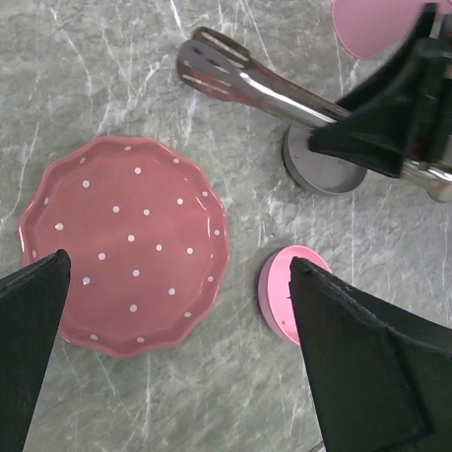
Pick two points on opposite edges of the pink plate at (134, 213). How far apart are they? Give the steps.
Actual span ≈ 19.4 cm
Opposite edges: (79, 149), (179, 343)
Apparent span = √((179 − 79)² + (343 − 149)²) = 218 px
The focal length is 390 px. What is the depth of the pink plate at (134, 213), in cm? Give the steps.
Distance from the camera = focal length × actual span / apparent span = 390 × 19.4 / 218 = 34.7 cm
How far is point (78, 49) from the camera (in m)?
0.360
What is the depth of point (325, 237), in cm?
49.3
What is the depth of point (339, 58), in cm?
54.2
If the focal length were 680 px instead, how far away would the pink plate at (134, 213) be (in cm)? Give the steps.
Distance from the camera = focal length × actual span / apparent span = 680 × 19.4 / 218 = 60.5 cm
